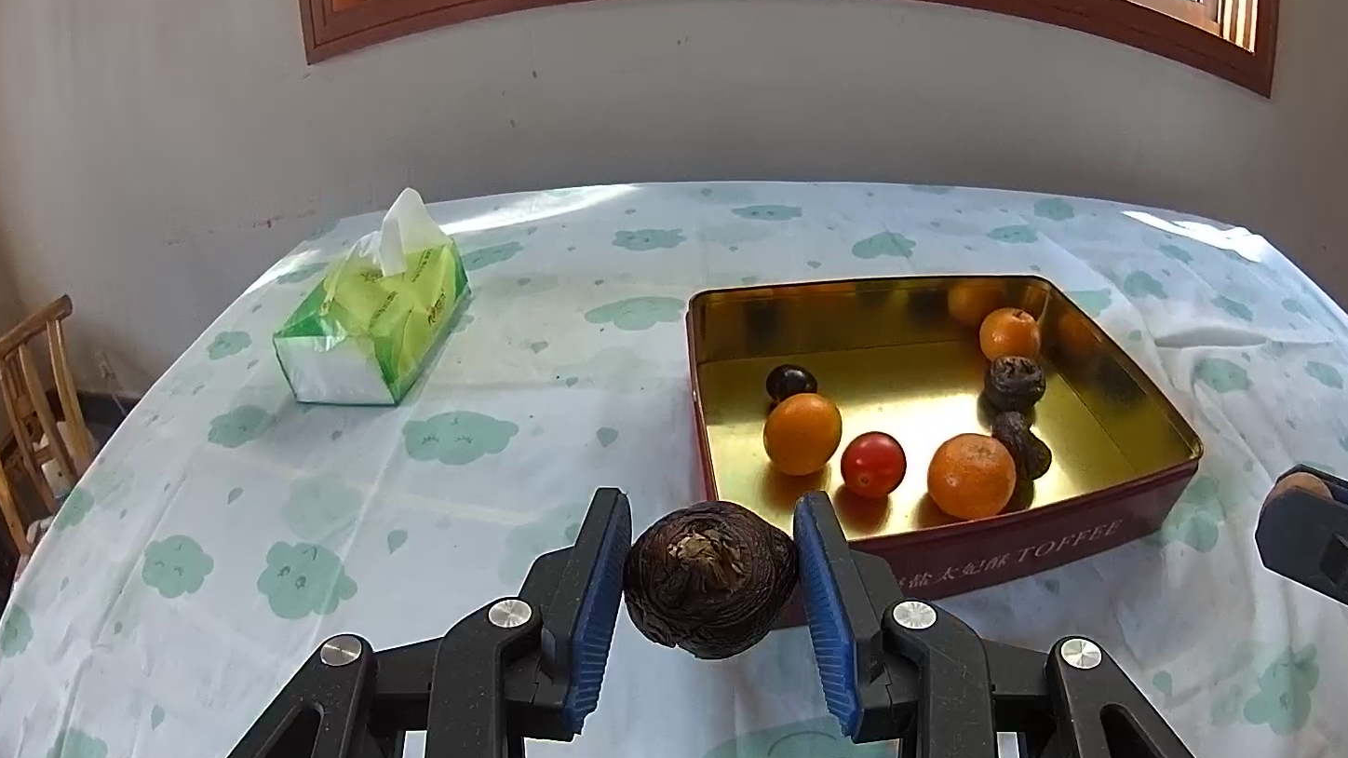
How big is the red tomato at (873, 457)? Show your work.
Actual size ≈ 2.9 cm
Opposite edges: (873, 432), (873, 497)
Apparent size = 497 − 432 = 65 px
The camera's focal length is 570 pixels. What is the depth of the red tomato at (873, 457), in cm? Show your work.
Distance from the camera = focal length × actual size ÷ apparent size = 570 × 2.9 ÷ 65 = 25.4 cm
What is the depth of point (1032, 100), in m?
0.622
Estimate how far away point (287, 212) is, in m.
0.756
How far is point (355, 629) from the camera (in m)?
0.192
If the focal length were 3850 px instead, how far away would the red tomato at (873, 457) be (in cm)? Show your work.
Distance from the camera = focal length × actual size ÷ apparent size = 3850 × 2.9 ÷ 65 = 171.8 cm
